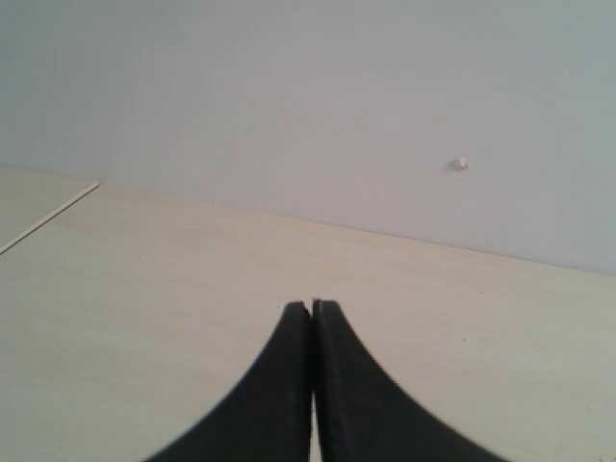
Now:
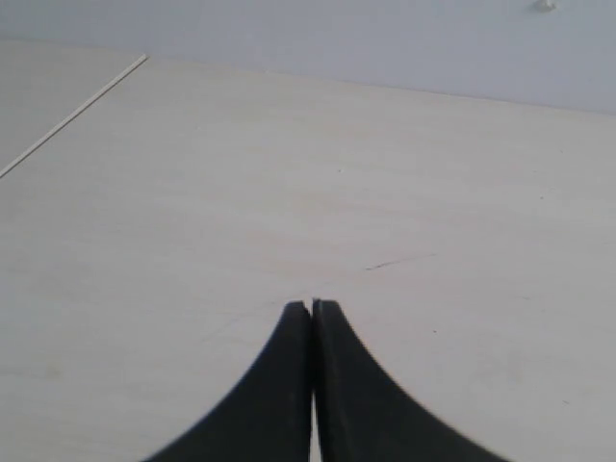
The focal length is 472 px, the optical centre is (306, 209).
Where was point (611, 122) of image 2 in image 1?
[522, 267]
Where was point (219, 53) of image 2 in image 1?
[170, 185]
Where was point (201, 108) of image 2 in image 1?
[147, 238]
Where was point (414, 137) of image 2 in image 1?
[349, 274]
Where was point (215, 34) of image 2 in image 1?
[167, 169]
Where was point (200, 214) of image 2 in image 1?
[133, 351]
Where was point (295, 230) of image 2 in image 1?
[229, 370]
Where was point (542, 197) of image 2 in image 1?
[464, 339]
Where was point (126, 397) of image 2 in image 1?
out of view
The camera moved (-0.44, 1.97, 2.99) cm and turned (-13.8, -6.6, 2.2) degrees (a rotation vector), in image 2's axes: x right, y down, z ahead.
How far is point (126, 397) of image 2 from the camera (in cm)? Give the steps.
Same point in image 1: out of view, so can't triangulate
Estimated depth ≈ 28.9 cm
